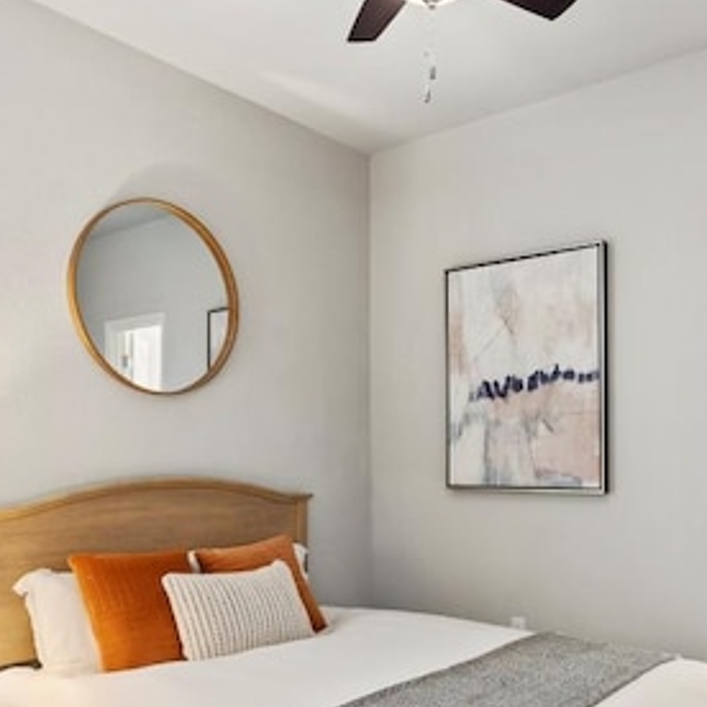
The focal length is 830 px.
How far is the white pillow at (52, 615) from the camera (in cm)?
270.5
